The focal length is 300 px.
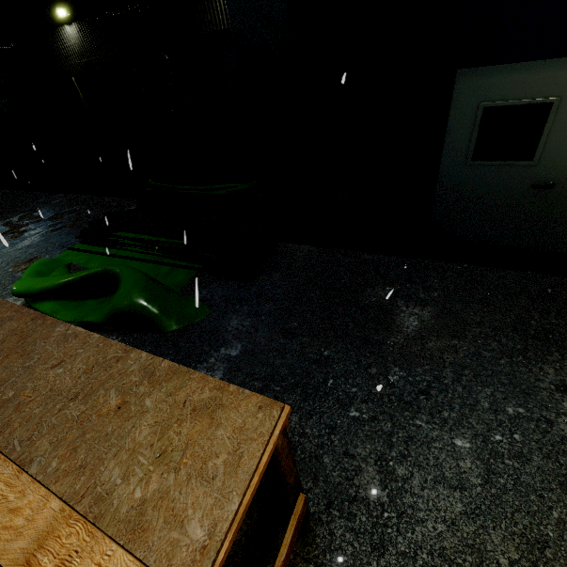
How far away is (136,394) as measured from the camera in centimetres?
163

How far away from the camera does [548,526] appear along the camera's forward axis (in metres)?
2.31

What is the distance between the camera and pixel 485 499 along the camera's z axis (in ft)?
8.14

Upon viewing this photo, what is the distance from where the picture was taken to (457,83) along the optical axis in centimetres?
380

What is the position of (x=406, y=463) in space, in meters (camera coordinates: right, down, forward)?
(1.11, 1.63, 2.76)

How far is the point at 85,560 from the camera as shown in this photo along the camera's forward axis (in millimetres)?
1078

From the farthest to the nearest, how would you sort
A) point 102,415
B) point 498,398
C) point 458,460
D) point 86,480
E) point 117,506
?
point 498,398
point 458,460
point 102,415
point 86,480
point 117,506

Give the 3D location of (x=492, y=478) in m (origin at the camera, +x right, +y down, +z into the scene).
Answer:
(1.77, 1.65, 2.59)

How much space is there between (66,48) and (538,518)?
21.8 m

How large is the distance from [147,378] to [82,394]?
362 mm

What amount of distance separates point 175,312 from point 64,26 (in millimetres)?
17527

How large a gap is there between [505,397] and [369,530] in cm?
190

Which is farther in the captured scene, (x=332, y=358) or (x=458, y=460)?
(x=332, y=358)

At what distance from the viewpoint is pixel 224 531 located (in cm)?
112

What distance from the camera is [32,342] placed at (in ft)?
6.82

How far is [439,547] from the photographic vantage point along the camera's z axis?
230 centimetres

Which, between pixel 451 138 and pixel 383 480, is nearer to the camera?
pixel 383 480

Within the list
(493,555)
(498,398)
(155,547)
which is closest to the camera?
(155,547)

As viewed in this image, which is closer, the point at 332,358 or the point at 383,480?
the point at 383,480

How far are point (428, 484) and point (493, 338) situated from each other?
196 cm

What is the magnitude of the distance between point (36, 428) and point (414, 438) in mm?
2961

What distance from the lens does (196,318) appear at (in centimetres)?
459

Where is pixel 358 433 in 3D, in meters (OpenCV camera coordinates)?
(0.74, 1.49, 3.01)
